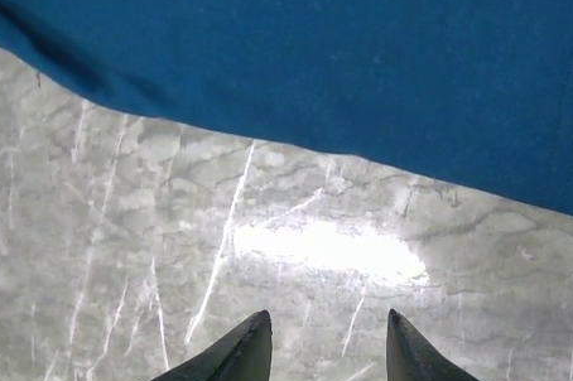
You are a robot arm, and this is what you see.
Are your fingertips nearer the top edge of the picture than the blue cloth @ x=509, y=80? No.
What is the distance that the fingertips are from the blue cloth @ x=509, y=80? 10.6 cm from the fingertips.
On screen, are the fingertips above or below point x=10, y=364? The fingertips appear above point x=10, y=364 in the image.
